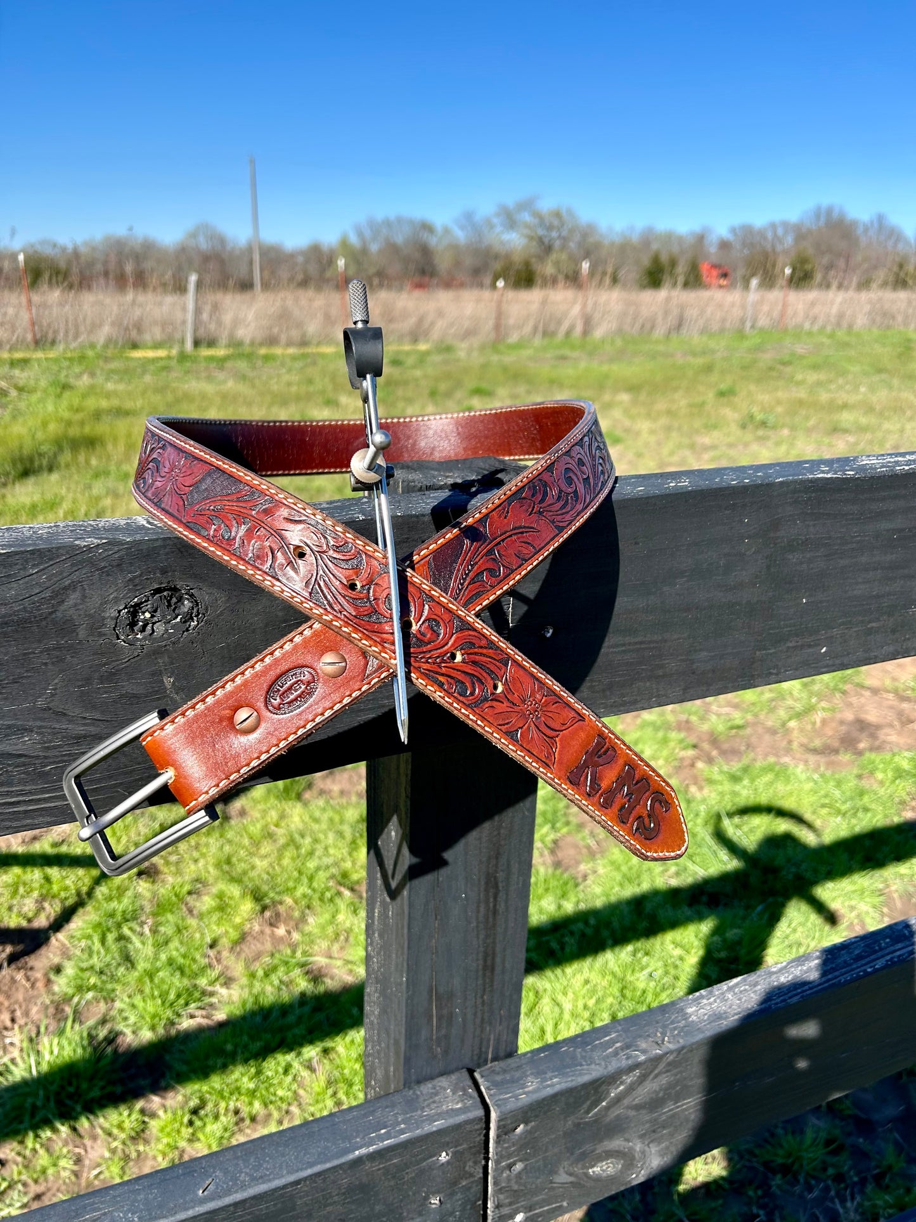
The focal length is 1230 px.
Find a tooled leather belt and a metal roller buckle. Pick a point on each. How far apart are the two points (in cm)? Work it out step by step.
Tooled leather belt: pixel (361, 616), depth ≈ 50.5 cm
Metal roller buckle: pixel (123, 808), depth ≈ 50.5 cm
Gap across the image ≈ 12.5 cm
Depth gap = 50.5 − 50.5 = 0.0 cm
Straight-line distance = √(gap across the image² + depth gap²) = √(12.5² + 0.0²) = 12.5 cm
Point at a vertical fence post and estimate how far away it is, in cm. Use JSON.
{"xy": [445, 908], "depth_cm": 67.0}
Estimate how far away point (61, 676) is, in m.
0.530
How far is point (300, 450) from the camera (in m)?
0.845
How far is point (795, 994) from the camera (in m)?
0.729
